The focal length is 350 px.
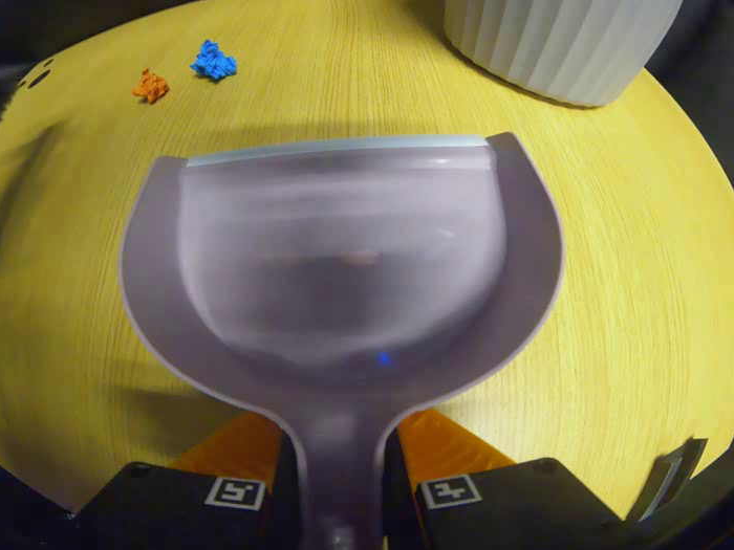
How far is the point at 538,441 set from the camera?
0.133 metres

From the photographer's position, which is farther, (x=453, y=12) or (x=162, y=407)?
(x=453, y=12)

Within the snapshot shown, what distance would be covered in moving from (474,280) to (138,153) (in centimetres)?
24.1

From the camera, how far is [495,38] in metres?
0.171

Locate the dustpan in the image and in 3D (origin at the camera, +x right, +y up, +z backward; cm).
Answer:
(344, 264), at (-1.1, 0.6, -16.1)

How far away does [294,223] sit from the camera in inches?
6.57

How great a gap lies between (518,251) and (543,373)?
0.228 feet

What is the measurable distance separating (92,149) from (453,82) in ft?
0.980

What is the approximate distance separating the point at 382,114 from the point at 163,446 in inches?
10.18

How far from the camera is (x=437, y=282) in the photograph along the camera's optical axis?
158mm

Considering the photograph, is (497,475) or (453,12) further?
(453,12)

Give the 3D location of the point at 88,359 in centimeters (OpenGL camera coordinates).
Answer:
(-16.2, -6.2, -14.3)

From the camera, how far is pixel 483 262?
0.159 m

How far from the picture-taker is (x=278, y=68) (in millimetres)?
212

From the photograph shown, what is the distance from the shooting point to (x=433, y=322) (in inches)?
6.03

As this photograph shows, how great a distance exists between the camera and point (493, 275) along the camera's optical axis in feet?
0.516

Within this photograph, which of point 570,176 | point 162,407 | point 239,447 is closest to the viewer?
point 239,447

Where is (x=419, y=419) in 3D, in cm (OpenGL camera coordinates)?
(2.1, -6.3, -11.7)
